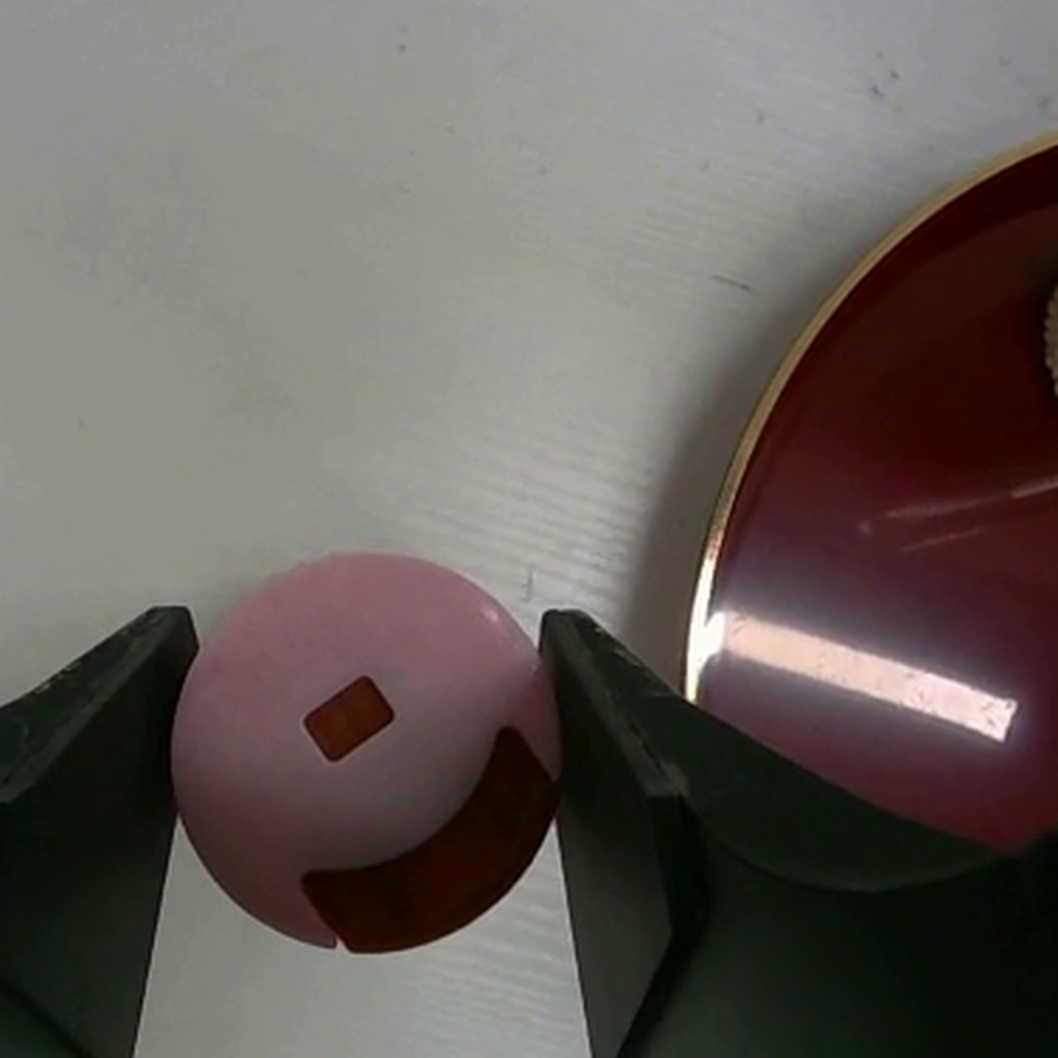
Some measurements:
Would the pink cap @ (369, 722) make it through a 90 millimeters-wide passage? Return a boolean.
True
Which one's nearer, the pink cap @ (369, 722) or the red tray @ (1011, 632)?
The pink cap is closer to the camera.
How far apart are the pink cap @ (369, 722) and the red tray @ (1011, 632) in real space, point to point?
The distance is about 0.188 meters.
